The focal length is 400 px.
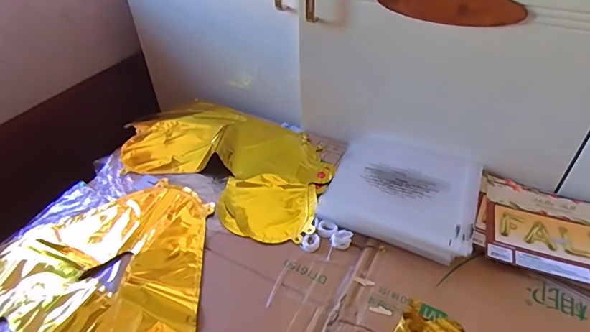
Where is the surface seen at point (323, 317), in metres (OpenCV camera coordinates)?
(0.036, 0.191, 0.505)

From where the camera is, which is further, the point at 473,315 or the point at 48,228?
the point at 48,228

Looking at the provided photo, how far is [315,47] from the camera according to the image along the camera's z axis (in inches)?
27.55

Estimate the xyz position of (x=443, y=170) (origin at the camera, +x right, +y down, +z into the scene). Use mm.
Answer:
(248, 8, 673)

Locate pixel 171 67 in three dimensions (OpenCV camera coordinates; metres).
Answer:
(-0.319, -0.254, 1.042)

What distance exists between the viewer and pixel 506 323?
1.646 feet

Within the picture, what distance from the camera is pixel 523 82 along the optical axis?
63.4cm

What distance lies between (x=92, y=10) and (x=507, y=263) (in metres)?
1.045

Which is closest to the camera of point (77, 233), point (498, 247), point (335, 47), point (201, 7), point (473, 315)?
point (473, 315)

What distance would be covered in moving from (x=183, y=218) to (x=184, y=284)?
12.1cm

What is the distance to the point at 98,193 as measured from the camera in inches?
26.61

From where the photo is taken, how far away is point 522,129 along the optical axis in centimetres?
65.2

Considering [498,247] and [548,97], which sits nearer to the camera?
[498,247]

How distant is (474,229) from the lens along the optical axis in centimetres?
57.5

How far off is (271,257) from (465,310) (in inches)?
10.39

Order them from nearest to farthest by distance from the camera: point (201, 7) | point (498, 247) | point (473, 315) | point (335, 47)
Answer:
1. point (473, 315)
2. point (498, 247)
3. point (335, 47)
4. point (201, 7)

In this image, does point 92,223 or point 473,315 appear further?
point 92,223

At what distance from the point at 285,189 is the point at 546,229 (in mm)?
395

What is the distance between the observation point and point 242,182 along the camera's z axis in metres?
0.680

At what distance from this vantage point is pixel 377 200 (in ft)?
2.038

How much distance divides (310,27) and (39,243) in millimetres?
530

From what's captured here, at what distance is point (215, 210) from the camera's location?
2.083ft

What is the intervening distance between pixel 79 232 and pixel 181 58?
56.1 cm
